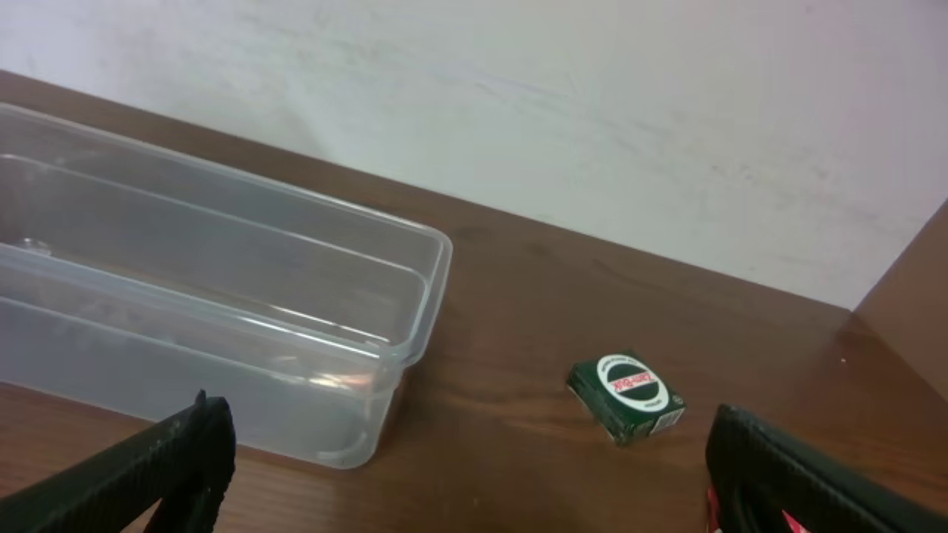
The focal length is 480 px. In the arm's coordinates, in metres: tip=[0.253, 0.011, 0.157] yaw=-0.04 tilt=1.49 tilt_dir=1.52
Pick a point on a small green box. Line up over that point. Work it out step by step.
Small green box: pixel (633, 404)
Where the gripper would land: below the image
Offset right in the image ≈ 0.147 m
Offset up in the image ≈ 0.181 m
Image right, in the arm's axes = (cos(yaw), sin(yaw)) = (cos(-0.04), sin(-0.04)) = (0.999, -0.040)
Image up, in the arm's axes = (-sin(yaw), cos(yaw)) = (0.040, 0.999)
Move = offset right * image right + offset up * image up = 0.147 * (0.999, -0.040) + 0.181 * (0.040, 0.999) = (0.154, 0.175) m
Goal = tip + move = (0.253, 0.011) + (0.154, 0.175) = (0.407, 0.186) m
Length of the move = sqrt(0.154^2 + 0.175^2) = 0.233 m
Lined up to begin with (within 0.02 m)? 0.233 >= 0.02, so no
